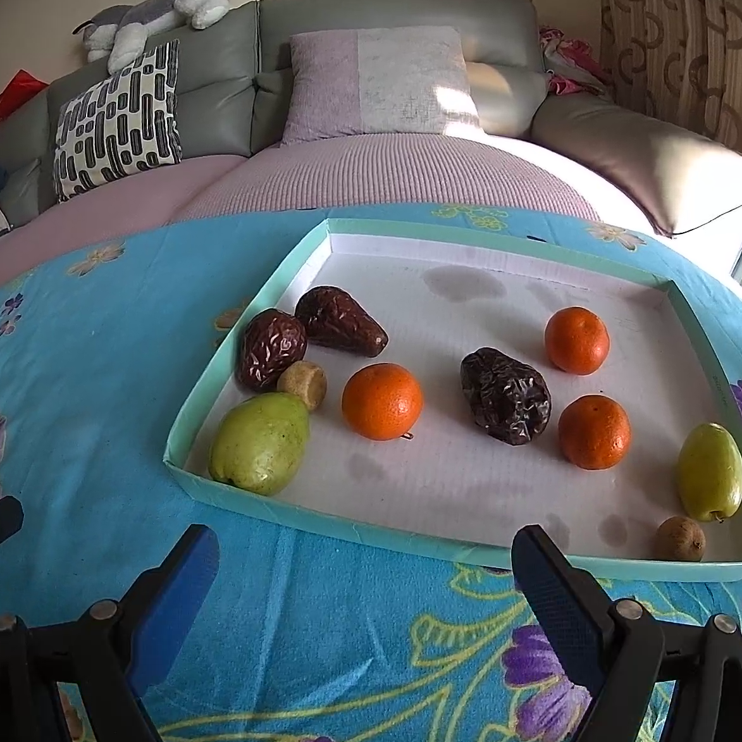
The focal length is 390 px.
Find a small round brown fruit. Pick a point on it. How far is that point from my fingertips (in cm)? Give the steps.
Where the fingertips would meet: pixel (365, 529), depth ≈ 12.9 cm
Small round brown fruit: pixel (302, 379), depth ≈ 18.0 cm
Forward = object depth − fingertip depth = 18.0 − 12.9 = 5.1 cm
Right of the fingertips ≈ -2.9 cm
Down from the fingertips ≈ -5.6 cm
Total distance = √(forward² + right² + down²) = √(5.1² + (-2.9)² + (-5.6)²) = 8.1 cm
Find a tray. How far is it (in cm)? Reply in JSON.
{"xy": [453, 494], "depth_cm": 16.3}
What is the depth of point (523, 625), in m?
0.12
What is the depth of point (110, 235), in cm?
45.6
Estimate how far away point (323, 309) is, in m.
0.20
